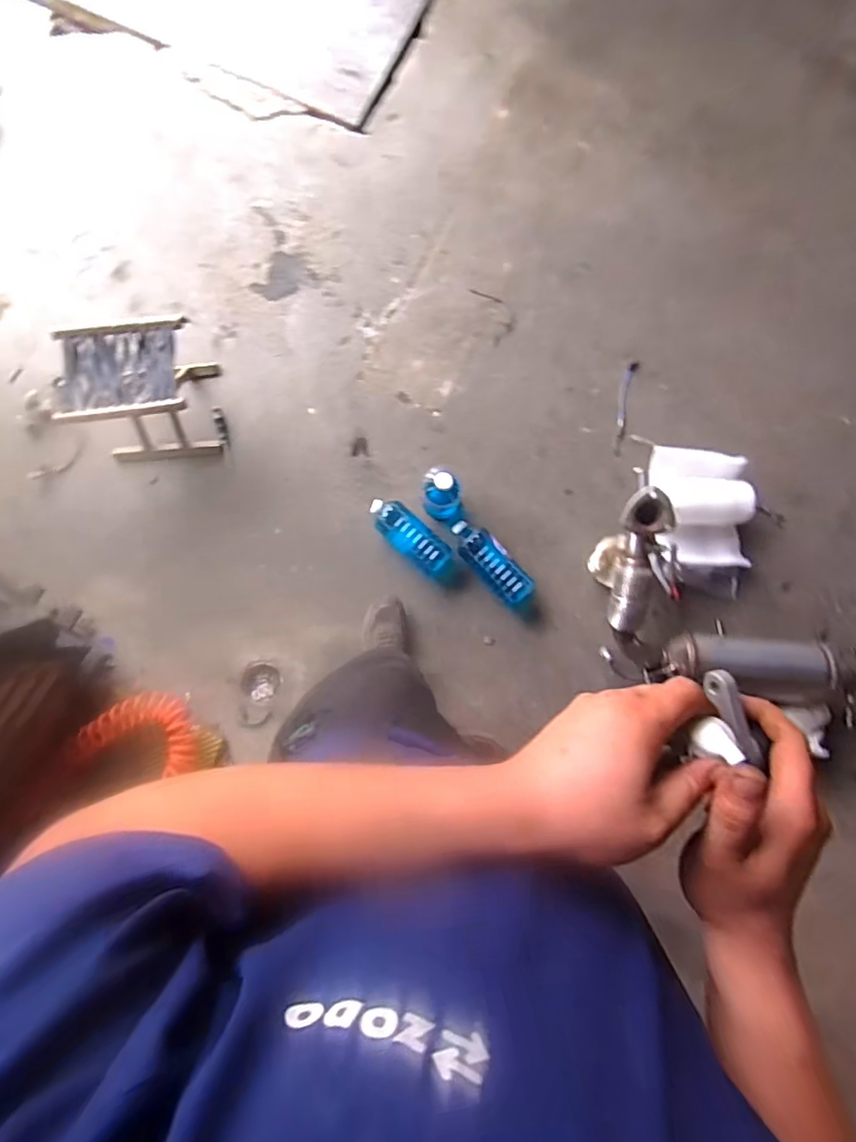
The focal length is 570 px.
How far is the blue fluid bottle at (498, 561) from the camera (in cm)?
141.0
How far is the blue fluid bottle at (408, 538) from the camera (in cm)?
143.3
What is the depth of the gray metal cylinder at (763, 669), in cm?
132.3
